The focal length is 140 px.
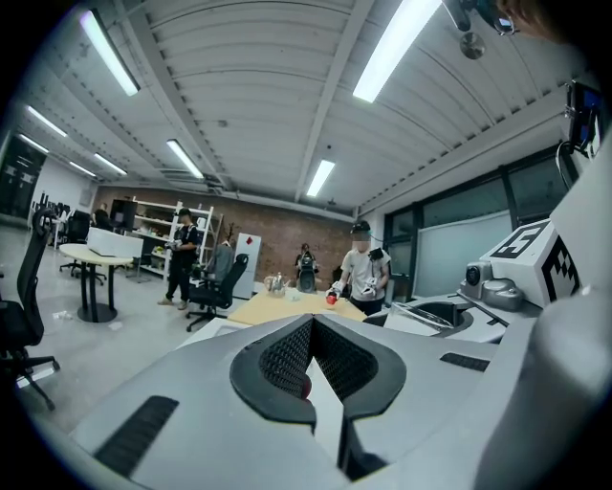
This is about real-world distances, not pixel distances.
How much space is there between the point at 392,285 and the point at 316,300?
242.7cm

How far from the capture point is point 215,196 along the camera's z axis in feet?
11.751

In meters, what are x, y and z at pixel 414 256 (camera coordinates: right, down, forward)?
(1.886, 0.255, 2.308)

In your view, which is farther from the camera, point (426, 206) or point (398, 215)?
point (398, 215)

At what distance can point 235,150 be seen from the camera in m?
2.223

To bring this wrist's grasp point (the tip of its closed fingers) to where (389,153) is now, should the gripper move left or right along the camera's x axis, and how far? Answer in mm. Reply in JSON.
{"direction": "right", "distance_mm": 1167}

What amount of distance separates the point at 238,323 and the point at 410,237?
10.088ft

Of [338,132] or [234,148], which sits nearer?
[338,132]

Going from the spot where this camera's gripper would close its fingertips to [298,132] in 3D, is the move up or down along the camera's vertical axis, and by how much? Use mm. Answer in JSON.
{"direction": "up", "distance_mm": 1608}

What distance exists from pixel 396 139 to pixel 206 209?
4558 mm

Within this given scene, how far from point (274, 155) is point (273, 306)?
2444mm

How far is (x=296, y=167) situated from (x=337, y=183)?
916 mm

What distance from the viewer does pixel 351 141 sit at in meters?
1.762

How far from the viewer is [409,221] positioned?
2.742 meters

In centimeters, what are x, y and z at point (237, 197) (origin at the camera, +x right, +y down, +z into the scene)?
(-194.1, -120.6, 351.4)

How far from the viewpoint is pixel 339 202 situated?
3910 millimetres

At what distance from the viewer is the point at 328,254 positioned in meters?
4.111

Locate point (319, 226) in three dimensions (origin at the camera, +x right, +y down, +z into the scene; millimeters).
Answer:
(261, -483, 4150)

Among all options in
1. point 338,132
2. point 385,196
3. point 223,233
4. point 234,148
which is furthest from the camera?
point 223,233

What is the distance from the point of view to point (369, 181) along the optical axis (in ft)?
8.698

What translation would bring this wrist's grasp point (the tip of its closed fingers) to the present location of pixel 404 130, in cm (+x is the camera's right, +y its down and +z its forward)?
(114.2, -144.4, 122.6)

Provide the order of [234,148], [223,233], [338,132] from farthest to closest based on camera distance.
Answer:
[223,233] → [234,148] → [338,132]

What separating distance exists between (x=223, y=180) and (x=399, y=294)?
482.9cm

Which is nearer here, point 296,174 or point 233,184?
point 296,174

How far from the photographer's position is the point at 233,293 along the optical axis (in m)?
2.974

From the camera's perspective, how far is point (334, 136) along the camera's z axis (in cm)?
173.4

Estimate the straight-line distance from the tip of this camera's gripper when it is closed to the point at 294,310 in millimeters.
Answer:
1061
